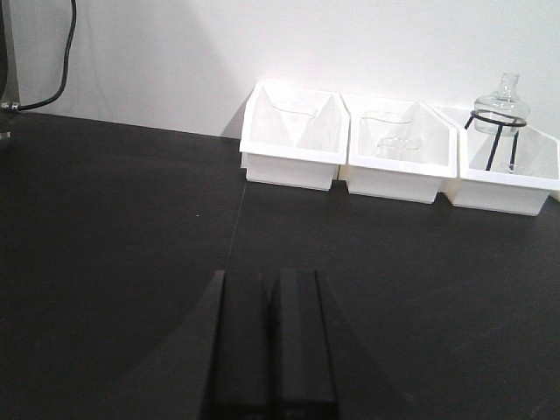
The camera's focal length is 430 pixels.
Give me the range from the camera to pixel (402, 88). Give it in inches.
The depth is 30.9 in.
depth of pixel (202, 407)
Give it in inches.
Around 2.5 in.
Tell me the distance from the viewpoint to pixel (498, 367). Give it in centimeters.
Its depth is about 35.2 cm.
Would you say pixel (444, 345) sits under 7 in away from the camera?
nope
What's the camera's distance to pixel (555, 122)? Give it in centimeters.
Somewhere near 80.7 cm.
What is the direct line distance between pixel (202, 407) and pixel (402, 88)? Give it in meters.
Roughly 0.793 m.
